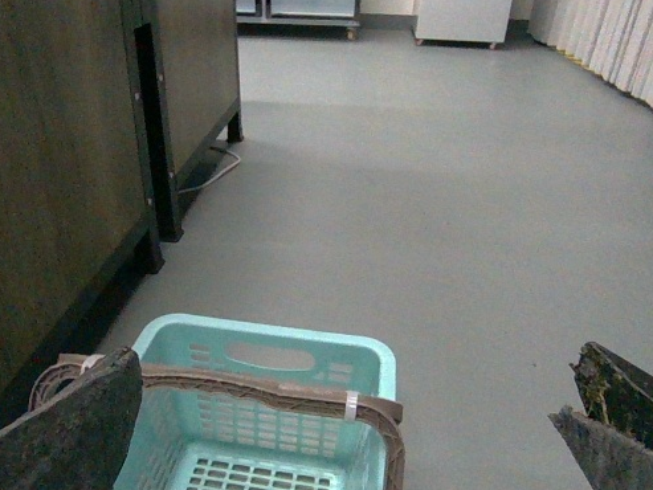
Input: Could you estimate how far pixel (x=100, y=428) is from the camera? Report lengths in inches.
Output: 3.2 in
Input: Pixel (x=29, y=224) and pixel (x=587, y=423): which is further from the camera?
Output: Pixel (x=29, y=224)
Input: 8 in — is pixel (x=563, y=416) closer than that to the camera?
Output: Yes
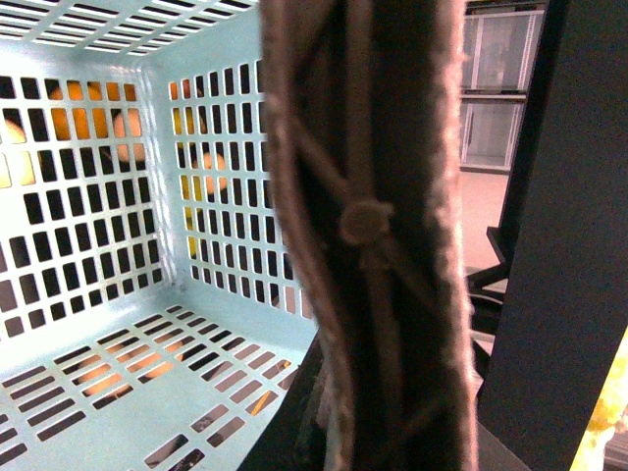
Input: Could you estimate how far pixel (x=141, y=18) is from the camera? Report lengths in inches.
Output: 8.7 in
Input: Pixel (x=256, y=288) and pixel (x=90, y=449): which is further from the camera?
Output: Pixel (x=256, y=288)
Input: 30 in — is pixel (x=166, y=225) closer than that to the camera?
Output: Yes
